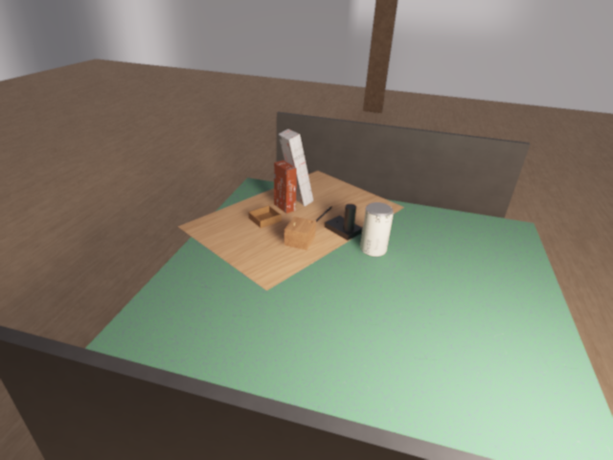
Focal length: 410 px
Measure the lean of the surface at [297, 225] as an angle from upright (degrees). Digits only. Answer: 89
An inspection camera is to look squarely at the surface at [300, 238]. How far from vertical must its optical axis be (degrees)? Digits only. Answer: 89
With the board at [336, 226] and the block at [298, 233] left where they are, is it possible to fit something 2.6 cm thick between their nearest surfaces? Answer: yes
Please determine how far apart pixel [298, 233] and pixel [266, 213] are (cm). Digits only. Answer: 19.6
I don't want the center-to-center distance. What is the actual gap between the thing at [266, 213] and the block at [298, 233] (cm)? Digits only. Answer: 6.5
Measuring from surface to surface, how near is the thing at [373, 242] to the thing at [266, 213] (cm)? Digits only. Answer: 23.7
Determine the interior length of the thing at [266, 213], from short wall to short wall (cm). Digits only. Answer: 6.4
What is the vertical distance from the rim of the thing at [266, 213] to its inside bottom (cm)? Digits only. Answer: 1.9
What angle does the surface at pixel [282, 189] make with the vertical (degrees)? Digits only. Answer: 0
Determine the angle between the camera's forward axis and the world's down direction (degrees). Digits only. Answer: 58
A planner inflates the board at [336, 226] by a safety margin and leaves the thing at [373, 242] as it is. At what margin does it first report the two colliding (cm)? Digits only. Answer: 3.6
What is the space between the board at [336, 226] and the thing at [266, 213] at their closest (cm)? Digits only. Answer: 12.1
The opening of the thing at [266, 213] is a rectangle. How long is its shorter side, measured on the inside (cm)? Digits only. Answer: 5.8
